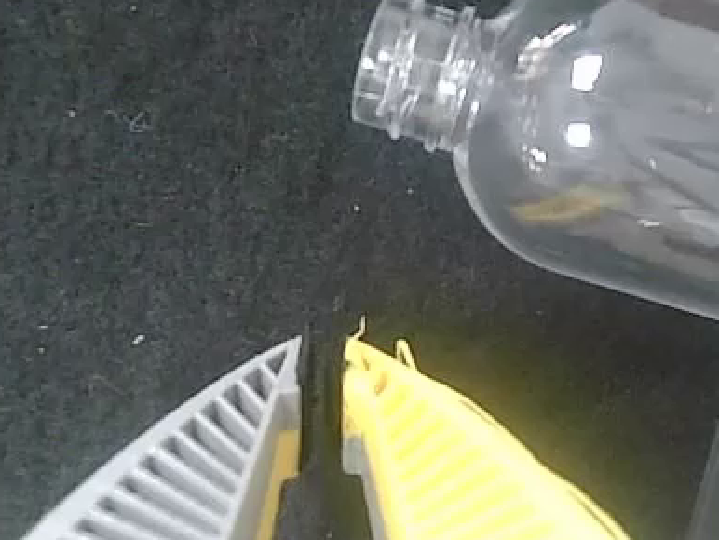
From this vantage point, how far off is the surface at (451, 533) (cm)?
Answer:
9.6 cm
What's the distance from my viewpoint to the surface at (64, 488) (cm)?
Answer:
14.3 cm
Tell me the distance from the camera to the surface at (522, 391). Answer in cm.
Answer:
13.8 cm
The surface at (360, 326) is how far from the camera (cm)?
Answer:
14.1 cm
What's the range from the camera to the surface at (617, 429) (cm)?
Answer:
13.6 cm
